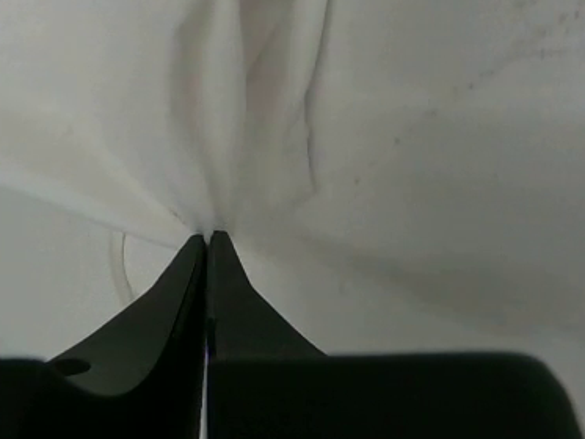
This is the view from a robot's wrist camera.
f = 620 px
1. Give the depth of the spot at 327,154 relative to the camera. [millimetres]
183 millimetres
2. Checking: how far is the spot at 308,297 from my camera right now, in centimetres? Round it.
20 centimetres
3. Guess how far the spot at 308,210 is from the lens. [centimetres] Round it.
19 centimetres
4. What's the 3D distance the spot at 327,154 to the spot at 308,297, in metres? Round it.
0.05 metres
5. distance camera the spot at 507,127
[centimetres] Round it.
16 centimetres
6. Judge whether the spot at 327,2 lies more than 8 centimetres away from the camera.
Yep
